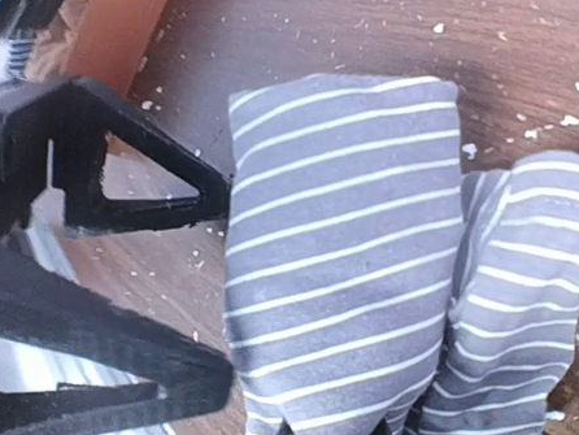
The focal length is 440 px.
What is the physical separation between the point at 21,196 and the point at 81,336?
3.34 inches

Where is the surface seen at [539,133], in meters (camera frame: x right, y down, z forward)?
(0.065, -0.022, 0.101)

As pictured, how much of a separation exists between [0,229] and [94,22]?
16.8 cm

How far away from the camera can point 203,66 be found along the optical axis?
212mm

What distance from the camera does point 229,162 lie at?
0.184m

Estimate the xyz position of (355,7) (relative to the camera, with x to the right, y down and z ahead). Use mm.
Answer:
(23, -78, 150)

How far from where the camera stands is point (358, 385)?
80 millimetres

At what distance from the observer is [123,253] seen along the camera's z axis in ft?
0.793

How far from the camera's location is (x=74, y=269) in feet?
0.976

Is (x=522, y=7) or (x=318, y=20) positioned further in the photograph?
(x=318, y=20)

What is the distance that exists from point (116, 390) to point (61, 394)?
0.015m

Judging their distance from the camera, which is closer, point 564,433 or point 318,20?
point 564,433

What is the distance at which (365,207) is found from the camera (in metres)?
0.087

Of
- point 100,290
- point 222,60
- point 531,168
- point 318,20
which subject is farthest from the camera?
point 100,290

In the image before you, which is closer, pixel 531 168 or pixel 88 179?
pixel 531 168

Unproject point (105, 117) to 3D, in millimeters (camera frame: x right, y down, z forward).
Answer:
(-72, -38, 158)

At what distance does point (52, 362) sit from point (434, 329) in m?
0.336

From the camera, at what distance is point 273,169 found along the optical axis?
9.5 cm

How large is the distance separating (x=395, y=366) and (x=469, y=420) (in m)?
0.027

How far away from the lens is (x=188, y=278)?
0.640 ft

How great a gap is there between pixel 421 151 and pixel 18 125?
4.57 inches

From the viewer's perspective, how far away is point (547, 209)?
7.9 centimetres

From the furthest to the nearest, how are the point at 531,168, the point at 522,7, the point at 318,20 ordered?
the point at 318,20 → the point at 522,7 → the point at 531,168
